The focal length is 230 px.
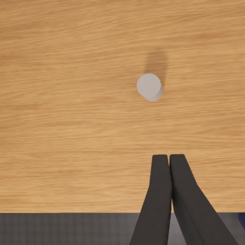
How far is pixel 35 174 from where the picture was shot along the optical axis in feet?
1.29

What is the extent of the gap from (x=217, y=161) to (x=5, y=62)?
38.9 centimetres

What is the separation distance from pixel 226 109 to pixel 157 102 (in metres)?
0.10

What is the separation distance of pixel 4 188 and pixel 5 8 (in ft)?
1.03

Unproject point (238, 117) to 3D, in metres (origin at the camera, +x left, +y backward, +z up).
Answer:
(-0.165, -0.312, 0.008)

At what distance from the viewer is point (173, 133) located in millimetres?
336

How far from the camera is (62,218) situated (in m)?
1.13

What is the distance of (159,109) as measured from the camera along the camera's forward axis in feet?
1.13

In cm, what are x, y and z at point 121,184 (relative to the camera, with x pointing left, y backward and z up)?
(0.1, -35.4, -9.4)

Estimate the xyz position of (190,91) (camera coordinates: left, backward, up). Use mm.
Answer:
(-102, -333, 46)

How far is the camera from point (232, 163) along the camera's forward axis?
31.1 centimetres

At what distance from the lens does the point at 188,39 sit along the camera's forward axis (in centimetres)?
33.9

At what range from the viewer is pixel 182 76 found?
0.34 meters

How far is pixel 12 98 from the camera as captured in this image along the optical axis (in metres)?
0.42

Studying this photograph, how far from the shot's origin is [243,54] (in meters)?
0.32
